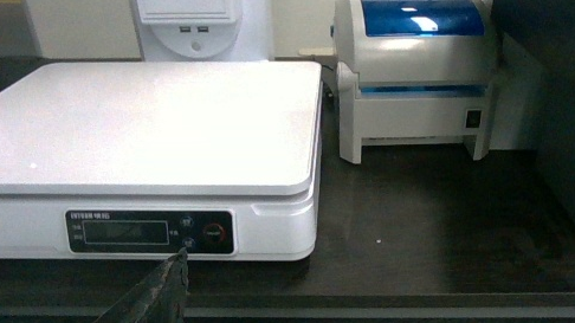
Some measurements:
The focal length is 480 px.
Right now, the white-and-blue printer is 41.9 centimetres from the gripper tips.
